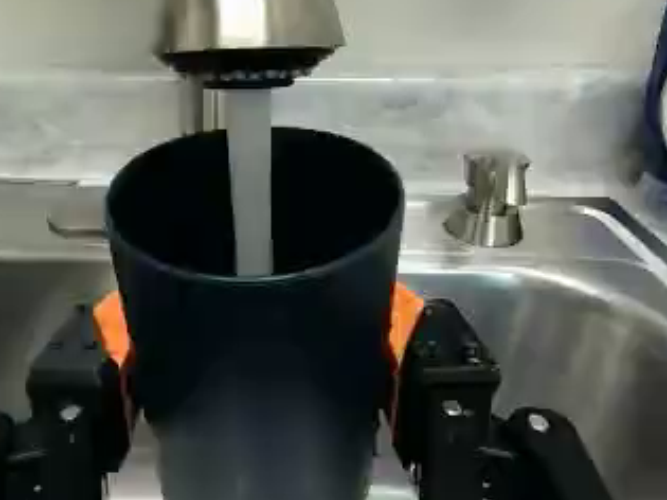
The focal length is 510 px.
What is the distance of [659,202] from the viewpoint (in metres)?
0.42

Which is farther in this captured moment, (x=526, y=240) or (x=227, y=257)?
(x=526, y=240)

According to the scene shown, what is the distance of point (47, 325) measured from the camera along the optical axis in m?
0.35

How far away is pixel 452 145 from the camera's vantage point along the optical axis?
1.437 feet

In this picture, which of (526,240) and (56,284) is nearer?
(56,284)

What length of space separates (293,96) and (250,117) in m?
0.30

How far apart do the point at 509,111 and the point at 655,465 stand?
0.26m

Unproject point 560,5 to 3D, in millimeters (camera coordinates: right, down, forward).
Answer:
(174, -191, 405)

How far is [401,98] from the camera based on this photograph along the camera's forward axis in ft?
1.37

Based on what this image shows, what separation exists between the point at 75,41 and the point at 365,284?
1.362 ft

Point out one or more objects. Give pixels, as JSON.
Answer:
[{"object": "water", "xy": [250, 174]}]

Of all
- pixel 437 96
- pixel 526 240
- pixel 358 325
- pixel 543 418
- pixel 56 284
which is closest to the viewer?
pixel 358 325

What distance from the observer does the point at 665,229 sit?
39.8cm

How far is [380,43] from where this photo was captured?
0.41m

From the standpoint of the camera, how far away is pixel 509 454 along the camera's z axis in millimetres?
130

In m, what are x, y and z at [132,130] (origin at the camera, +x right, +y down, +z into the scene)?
(-0.176, -0.104, 0.419)

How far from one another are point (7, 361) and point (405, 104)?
1.197 feet

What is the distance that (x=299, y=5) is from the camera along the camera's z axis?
115mm
